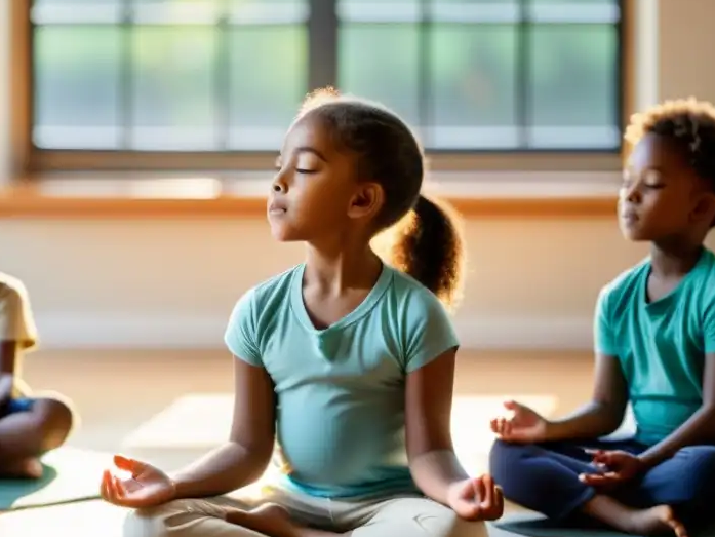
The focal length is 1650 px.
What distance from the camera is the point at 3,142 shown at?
5.29 meters

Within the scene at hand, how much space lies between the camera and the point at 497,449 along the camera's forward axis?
2.58 m

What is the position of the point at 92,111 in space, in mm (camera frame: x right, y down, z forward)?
(-881, -522, 5466)

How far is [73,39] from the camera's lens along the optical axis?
17.9 ft

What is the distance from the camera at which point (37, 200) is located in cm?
508

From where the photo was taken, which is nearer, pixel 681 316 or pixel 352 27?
pixel 681 316

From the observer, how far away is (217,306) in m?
5.22

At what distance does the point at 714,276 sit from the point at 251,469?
818mm

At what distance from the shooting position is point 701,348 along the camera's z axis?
250cm

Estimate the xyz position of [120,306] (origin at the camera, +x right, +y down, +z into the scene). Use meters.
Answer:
(-0.75, 0.12, 5.21)

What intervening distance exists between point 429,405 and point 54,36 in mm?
3714

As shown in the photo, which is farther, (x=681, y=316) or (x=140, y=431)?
(x=140, y=431)

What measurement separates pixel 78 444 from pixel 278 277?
46.0 inches

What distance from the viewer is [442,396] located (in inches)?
80.4

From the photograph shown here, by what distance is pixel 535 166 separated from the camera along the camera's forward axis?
5.45m

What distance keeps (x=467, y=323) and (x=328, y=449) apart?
3119mm

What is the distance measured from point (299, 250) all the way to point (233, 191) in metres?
0.28

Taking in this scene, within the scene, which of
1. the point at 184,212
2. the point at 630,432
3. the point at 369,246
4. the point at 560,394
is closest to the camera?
the point at 369,246

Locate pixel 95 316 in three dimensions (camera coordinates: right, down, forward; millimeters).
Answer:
(-827, 153, 5206)

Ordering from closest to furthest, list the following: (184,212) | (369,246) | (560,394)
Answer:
(369,246)
(560,394)
(184,212)

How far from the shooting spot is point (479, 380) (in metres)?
4.35

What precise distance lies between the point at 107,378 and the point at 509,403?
208 cm

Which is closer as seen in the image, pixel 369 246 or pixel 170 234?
pixel 369 246
